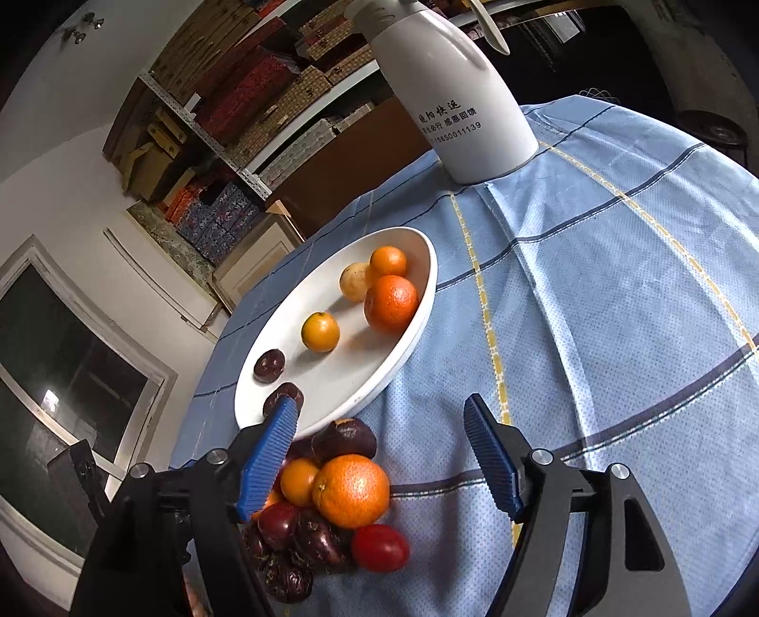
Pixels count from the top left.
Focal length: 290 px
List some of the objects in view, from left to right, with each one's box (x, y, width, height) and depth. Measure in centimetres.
- patterned storage box: [196, 47, 103, 98], 82.8 cm
- patterned storage box: [227, 66, 104, 101], 81.6 cm
- white oval plate: [235, 227, 202, 212], 24.6 cm
- dark red grape: [253, 349, 32, 34], 30.5 cm
- dark red grape: [258, 501, 42, 50], 14.8 cm
- patterned storage box: [259, 119, 76, 72], 100.7 cm
- orange fruit: [280, 458, 39, 49], 16.8 cm
- dark red grape: [293, 509, 55, 62], 12.3 cm
- orange fruit: [301, 312, 39, 41], 26.6 cm
- orange fruit: [312, 454, 77, 75], 13.6 cm
- yellow round fruit: [340, 262, 29, 41], 28.9 cm
- red cherry tomato: [352, 524, 58, 48], 11.4 cm
- orange fruit: [364, 275, 55, 58], 20.5 cm
- orange fruit: [367, 246, 40, 40], 26.9 cm

